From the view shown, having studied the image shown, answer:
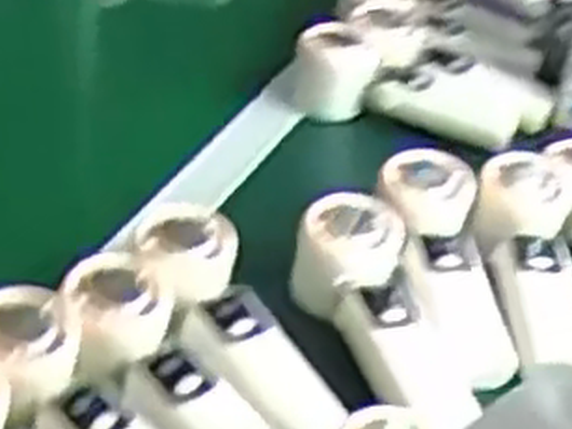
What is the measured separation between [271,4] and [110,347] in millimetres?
578

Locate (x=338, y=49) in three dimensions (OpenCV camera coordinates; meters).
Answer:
(0.039, -0.123, 0.891)

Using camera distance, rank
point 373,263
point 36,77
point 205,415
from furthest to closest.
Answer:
point 36,77
point 373,263
point 205,415

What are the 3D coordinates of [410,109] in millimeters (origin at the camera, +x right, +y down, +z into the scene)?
(93, -78, 888)

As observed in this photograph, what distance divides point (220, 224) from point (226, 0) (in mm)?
476

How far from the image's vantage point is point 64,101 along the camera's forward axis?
1308mm

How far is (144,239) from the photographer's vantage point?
64.4cm

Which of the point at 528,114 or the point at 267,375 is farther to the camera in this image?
the point at 528,114

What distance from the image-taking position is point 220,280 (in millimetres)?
642

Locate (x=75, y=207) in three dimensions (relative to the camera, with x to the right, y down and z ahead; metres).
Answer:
(-0.247, -0.008, 1.372)

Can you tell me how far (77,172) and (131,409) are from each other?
81.6cm

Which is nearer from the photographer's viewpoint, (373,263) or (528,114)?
(373,263)

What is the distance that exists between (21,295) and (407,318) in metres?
0.212

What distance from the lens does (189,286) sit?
63.6 cm

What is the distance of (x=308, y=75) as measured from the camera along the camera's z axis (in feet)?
2.923

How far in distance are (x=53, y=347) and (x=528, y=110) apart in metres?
0.474

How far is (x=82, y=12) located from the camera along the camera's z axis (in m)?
1.287

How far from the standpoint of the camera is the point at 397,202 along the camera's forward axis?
0.725m

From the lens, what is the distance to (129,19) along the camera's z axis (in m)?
1.159

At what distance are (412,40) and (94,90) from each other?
464mm

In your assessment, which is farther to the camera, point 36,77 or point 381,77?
point 36,77

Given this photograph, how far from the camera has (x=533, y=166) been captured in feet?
2.516

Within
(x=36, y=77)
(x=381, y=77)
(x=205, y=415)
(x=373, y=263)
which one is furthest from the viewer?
(x=36, y=77)
